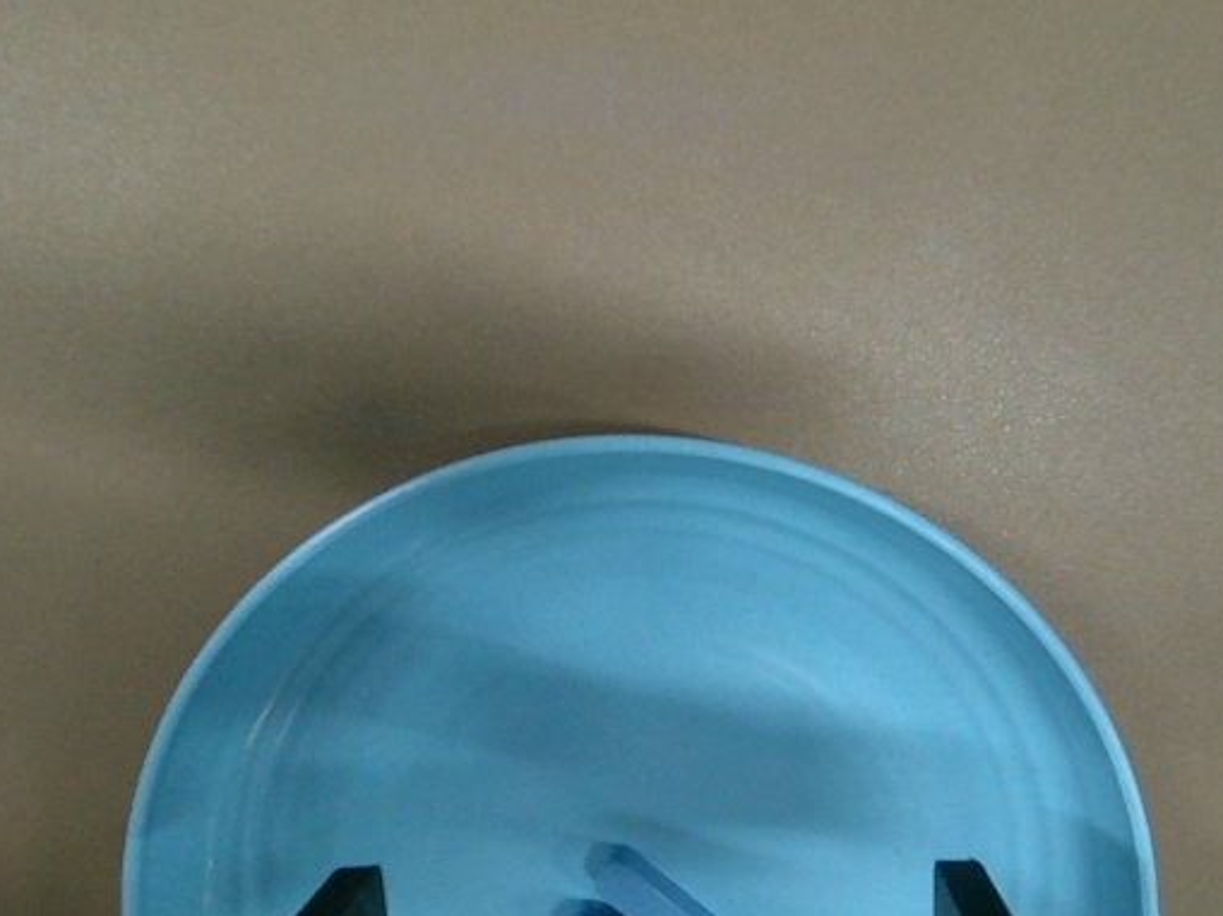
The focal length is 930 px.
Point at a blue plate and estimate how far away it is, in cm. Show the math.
Location: (705, 655)
Edge pixels: (145, 772), (1130, 772)
Size in the image = 1130 - 145 = 985 px
Real size ~ 18.1 cm
Depth = focal length * real size / size in the image = 930 * 18.1 / 985 = 17.1 cm
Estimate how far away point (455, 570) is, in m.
0.180
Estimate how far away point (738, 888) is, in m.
0.195
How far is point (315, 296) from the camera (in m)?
0.182
